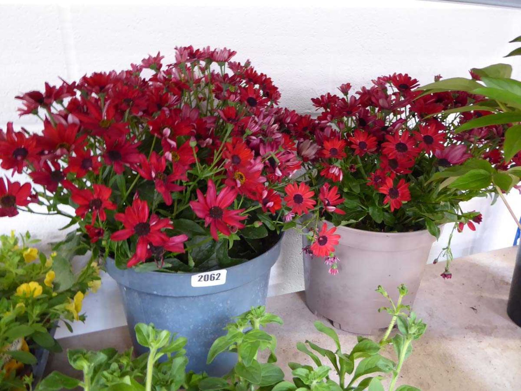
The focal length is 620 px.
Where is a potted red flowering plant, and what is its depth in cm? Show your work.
Position in the image: (383, 190)
Edges: (327, 317), (435, 78)
Apparent span = sqrt((435 - 327)^2 + (317 - 78)^2) = 262 px
Physical span: about 37.8 cm
Distance = focal length * physical span / apparent span = 620 * 37.8 / 262 = 89.5 cm
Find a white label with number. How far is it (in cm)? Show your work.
Position in the image: (209, 278)
Edges: (191, 281), (225, 276)
Apparent span = sqrt((225 - 191)^2 + (281 - 276)^2) = 34 px
Physical span: about 4.2 cm
Distance = focal length * physical span / apparent span = 620 * 4.2 / 34 = 76.6 cm
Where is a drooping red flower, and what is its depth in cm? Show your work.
Position in the image: (140, 229)
Edges: (138, 198), (143, 260)
Apparent span = sqrt((143 - 138)^2 + (260 - 198)^2) = 62 px
Physical span: about 6.5 cm
Distance = focal length * physical span / apparent span = 620 * 6.5 / 62 = 65.0 cm
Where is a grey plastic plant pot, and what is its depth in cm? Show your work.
Position in the image: (194, 304)
Edges: (125, 311), (264, 299)
Apparent span = sqrt((264 - 125)^2 + (311 - 299)^2) = 140 px
Physical span: about 18.1 cm
Distance = focal length * physical span / apparent span = 620 * 18.1 / 140 = 80.2 cm
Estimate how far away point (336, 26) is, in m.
1.023
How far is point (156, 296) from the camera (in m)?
0.794
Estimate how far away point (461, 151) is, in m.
0.834
